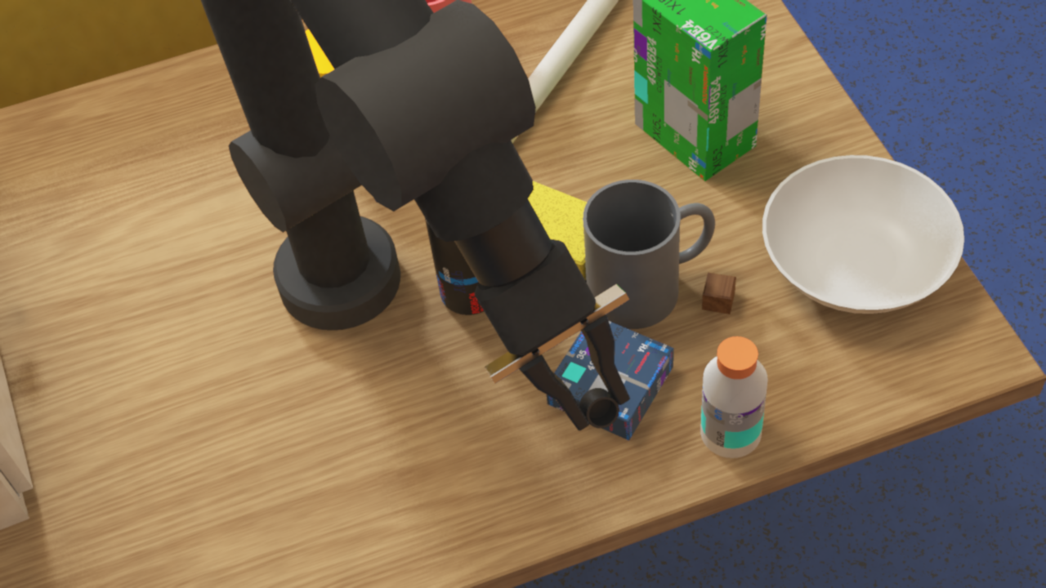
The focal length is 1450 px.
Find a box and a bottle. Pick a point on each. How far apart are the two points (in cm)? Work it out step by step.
Box: pixel (699, 78), depth ≈ 124.0 cm
Bottle: pixel (733, 399), depth ≈ 109.7 cm
Gap across the image ≈ 26.4 cm
Depth gap = 124.0 − 109.7 = 14.3 cm
Total distance = √(gap across the image² + depth gap²) = √(26.4² + 14.3²) = 30.0 cm
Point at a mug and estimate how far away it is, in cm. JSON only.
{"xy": [638, 229], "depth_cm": 125.4}
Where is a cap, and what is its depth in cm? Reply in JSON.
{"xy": [599, 407], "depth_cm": 90.1}
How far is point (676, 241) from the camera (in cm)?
118.0
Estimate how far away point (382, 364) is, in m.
1.240
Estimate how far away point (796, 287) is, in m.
1.204
